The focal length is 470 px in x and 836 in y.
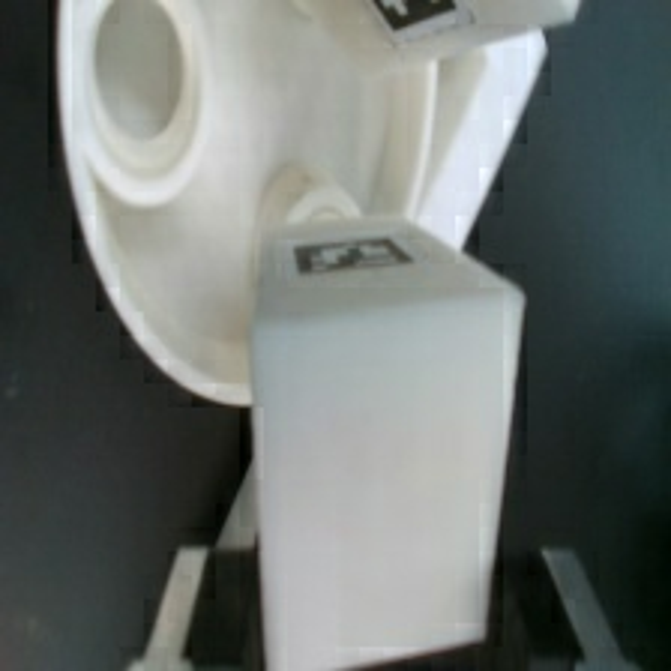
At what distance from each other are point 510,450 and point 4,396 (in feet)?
0.730

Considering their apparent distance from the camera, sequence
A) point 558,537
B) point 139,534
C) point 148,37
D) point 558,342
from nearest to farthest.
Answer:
point 148,37
point 139,534
point 558,342
point 558,537

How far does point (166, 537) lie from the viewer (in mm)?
173

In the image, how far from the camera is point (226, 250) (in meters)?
0.149

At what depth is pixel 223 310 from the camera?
149mm

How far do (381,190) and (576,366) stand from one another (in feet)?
0.508

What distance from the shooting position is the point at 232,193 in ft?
0.482

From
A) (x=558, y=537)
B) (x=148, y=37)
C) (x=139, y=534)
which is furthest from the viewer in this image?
(x=558, y=537)

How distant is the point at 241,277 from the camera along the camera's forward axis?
15.1 cm

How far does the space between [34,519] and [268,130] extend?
10.2 centimetres

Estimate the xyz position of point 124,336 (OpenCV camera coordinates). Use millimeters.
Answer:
(-69, 1, 151)

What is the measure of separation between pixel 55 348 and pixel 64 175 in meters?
0.030

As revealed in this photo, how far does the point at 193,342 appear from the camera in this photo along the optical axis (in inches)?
5.47

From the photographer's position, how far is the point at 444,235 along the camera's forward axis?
0.530 feet

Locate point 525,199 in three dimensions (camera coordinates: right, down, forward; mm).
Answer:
(86, -34, 219)

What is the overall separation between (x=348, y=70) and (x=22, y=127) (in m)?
0.096

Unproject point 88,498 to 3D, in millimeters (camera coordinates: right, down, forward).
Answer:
(-83, 31, 157)

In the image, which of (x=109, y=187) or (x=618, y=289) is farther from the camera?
(x=618, y=289)

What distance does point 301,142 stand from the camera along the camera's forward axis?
0.154 meters

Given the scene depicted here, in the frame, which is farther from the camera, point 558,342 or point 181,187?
point 558,342

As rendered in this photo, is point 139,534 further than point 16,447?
Yes

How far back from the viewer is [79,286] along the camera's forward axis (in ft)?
0.466

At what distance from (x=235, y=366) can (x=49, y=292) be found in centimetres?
5.5
